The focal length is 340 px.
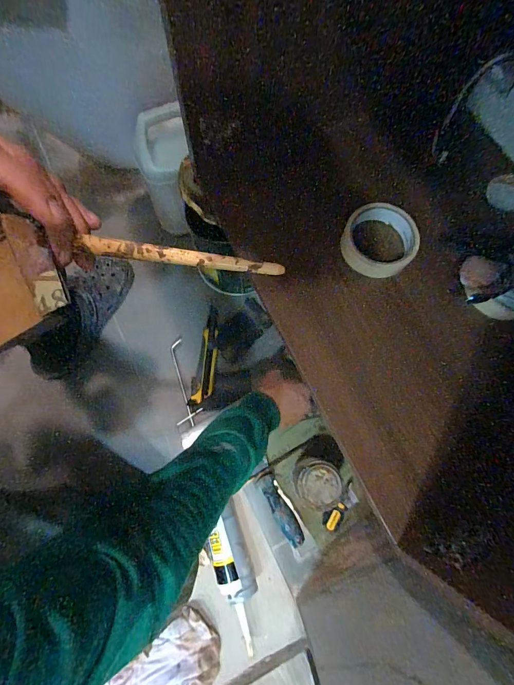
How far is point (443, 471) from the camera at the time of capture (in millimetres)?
494

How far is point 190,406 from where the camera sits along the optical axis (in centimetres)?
61.1

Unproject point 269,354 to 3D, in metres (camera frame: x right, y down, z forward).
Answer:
(0.024, 0.024, 0.655)

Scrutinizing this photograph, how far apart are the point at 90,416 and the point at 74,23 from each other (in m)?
0.554

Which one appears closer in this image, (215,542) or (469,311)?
(469,311)

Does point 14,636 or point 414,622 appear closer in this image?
point 14,636

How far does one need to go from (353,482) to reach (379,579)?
144 millimetres

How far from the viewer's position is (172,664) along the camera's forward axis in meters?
0.512

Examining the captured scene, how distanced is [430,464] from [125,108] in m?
0.708

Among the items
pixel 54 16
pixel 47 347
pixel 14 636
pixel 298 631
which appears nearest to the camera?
pixel 14 636

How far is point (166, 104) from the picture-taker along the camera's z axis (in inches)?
19.17

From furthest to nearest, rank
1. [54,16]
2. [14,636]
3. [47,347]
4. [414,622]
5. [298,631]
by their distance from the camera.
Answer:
[47,347], [298,631], [414,622], [54,16], [14,636]

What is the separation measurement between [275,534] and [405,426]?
28.5 centimetres

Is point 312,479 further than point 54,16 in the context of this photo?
Yes

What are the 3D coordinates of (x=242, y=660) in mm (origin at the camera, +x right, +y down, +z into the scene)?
(-22, 498, 525)

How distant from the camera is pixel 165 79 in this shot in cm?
44.7

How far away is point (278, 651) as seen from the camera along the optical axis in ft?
1.725

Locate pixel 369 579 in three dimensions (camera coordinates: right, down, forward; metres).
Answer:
(0.180, 0.380, 0.536)

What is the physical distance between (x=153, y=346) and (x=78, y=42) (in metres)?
0.449

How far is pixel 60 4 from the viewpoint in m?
0.364

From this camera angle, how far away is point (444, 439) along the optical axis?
50.5cm

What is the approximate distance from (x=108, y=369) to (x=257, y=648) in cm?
52.9

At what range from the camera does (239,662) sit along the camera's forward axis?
1.716 feet
